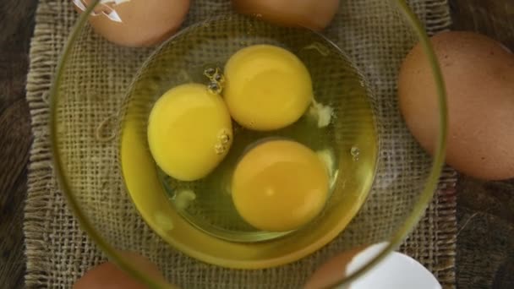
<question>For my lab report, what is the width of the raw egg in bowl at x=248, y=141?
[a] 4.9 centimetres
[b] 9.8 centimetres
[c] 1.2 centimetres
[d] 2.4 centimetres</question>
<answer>[b] 9.8 centimetres</answer>
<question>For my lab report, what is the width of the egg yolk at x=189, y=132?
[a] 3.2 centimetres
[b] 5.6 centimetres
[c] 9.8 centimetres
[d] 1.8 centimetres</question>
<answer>[a] 3.2 centimetres</answer>
